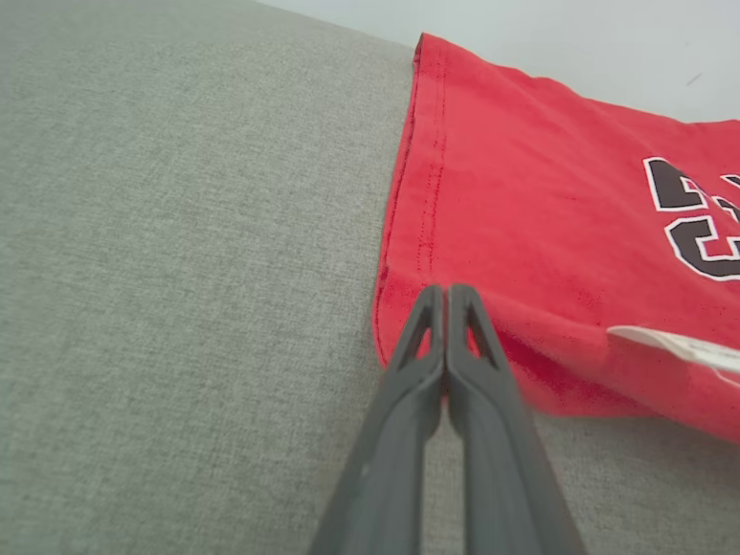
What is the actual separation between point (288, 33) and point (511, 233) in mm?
216

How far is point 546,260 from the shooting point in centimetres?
18.7

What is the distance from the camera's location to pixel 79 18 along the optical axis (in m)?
0.276

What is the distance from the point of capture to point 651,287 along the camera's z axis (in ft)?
0.618

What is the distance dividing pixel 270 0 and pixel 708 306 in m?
0.499

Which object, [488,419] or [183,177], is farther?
[183,177]

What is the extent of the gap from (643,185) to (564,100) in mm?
81

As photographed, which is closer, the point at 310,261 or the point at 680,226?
the point at 310,261

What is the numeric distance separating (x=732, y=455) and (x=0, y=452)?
224 millimetres

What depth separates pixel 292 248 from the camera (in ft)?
0.593

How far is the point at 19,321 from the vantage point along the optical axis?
15.1cm

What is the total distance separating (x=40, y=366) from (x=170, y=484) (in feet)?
0.168

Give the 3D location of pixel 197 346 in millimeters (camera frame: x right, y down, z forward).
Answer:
(-52, 21, 153)

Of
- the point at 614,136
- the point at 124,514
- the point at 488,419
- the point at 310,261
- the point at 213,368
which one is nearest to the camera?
the point at 488,419

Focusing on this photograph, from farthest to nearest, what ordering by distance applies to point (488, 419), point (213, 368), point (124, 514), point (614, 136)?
point (614, 136) → point (213, 368) → point (124, 514) → point (488, 419)

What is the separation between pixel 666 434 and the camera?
0.154m

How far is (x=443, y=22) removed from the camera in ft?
1.565

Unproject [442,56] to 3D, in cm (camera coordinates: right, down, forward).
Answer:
(4.6, -14.2, 29.0)

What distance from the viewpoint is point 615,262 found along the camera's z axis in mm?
194

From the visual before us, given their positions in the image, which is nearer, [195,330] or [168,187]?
[195,330]

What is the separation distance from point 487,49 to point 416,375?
0.506 metres

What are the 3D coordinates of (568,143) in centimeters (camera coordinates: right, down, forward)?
(11.3, -7.8, 25.3)

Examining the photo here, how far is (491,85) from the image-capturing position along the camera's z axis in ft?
0.900
